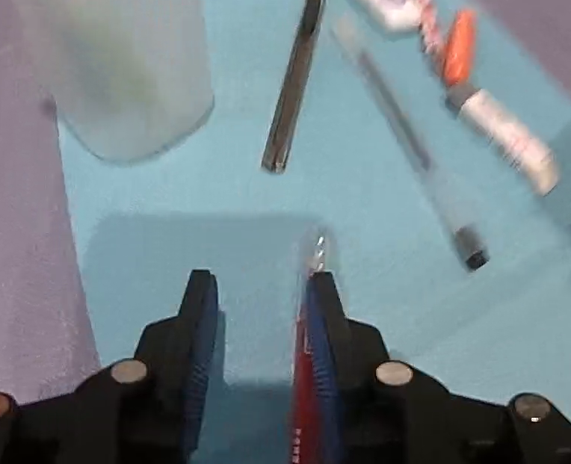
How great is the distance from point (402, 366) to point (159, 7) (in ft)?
0.425

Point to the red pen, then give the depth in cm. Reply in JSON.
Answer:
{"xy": [303, 400], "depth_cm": 13.7}

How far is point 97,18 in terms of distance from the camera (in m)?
0.122

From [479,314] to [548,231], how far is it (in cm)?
5.1

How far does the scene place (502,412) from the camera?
0.077 m

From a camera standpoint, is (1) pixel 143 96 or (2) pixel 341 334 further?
(1) pixel 143 96

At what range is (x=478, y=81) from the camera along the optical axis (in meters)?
0.211

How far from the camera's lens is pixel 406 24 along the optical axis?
8.63 inches

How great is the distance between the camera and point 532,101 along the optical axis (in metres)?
0.206

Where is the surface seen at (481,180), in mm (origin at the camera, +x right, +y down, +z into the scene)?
(84, -20, 183)

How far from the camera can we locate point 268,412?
0.140 meters

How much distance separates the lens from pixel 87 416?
6.9 cm

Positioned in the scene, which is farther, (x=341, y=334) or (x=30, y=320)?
(x=30, y=320)

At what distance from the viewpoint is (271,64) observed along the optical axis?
8.49 inches

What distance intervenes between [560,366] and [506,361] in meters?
0.024

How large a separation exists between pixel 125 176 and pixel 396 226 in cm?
11.2

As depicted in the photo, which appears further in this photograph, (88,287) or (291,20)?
(291,20)

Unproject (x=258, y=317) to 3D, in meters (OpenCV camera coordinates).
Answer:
(-0.009, 0.030, 0.155)
